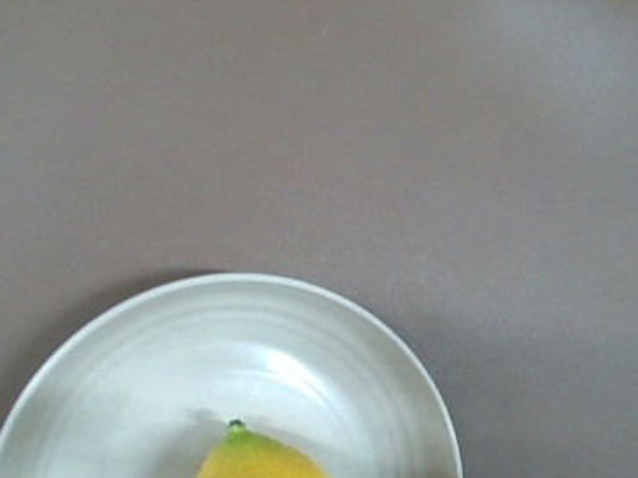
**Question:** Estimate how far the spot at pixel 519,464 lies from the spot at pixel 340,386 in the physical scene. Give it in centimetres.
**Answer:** 10.7 centimeters.

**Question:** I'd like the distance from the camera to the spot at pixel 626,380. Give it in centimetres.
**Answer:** 35.2 centimeters.

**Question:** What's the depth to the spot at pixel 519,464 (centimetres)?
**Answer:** 33.2 centimeters.

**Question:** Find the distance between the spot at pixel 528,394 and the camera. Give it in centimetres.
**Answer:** 33.4 centimeters.

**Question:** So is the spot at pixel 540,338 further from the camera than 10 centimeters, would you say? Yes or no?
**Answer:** Yes.

